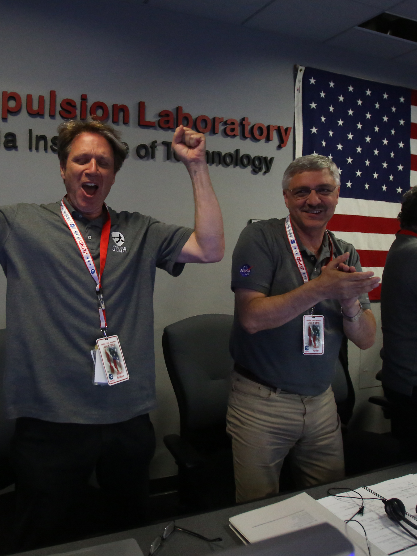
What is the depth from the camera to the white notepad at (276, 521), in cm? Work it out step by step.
Opposite edges: (235, 533), (319, 505)
Physical size parallel to the image plane ≈ 19.9 cm
Size in the image = √((319 - 235)² + (533 - 505)²) = 89 px
Focal length ≈ 440 px
Distance = focal length · physical size / size in the image = 440 · 19.9 / 89 = 98.4 cm
